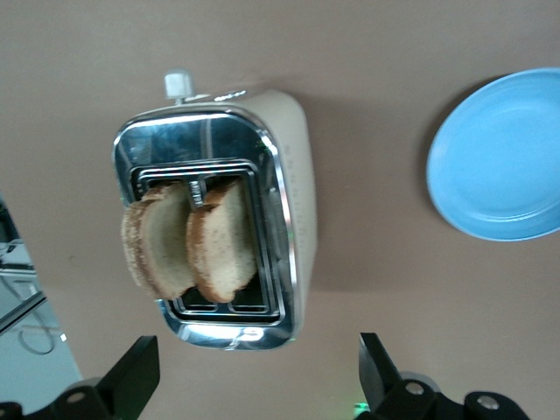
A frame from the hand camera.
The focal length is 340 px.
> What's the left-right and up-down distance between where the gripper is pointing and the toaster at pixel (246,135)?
Translate 1.7 cm left and 11.3 cm up.
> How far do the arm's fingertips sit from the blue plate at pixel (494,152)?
My estimate: 37.0 cm.
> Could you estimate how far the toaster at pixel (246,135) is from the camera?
It's about 25.6 cm away.
